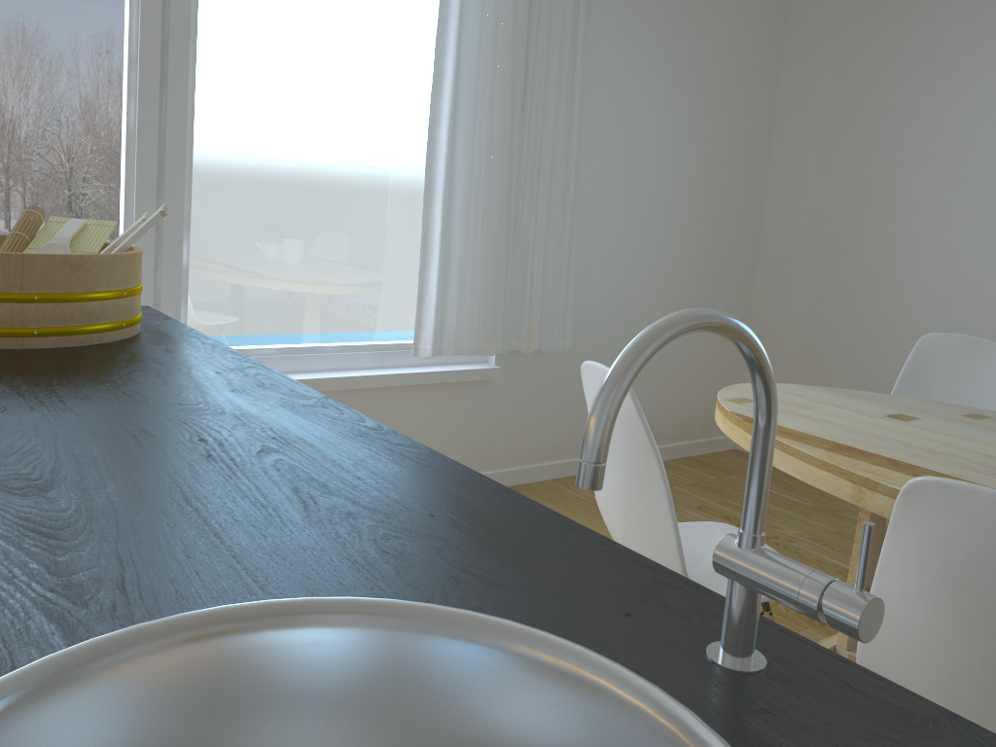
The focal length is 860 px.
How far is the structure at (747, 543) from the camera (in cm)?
44.6
